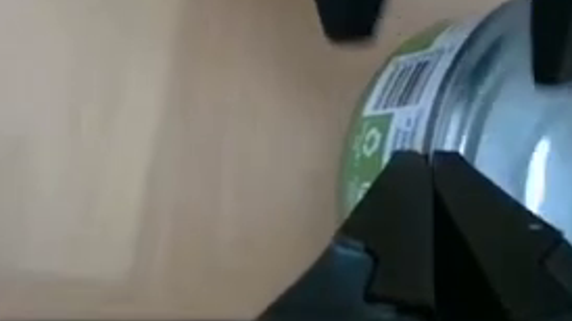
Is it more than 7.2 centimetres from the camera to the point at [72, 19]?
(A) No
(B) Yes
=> B
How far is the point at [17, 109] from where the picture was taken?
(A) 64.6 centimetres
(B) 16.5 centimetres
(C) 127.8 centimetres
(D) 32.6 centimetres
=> B
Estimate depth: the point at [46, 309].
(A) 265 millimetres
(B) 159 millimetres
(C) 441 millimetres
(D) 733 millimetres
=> B
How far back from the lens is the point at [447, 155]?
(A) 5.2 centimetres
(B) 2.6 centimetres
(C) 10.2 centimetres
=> C
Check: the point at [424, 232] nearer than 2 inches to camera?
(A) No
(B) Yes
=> A
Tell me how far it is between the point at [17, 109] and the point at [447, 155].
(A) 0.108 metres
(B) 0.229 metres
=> A
